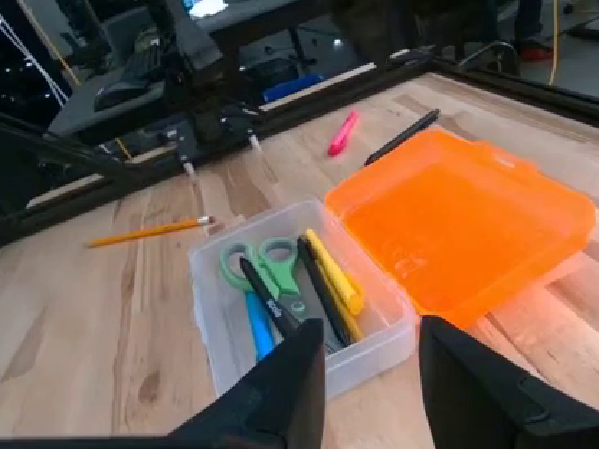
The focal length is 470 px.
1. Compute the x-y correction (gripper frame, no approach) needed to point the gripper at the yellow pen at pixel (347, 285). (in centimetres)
right by 0.6 cm / down by 9.2 cm
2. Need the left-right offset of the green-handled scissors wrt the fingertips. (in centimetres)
left by 5.2 cm
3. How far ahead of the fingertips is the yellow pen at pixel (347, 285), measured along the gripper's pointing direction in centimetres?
approx. 22.8 cm
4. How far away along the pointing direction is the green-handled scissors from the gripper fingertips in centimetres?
approx. 27.1 cm
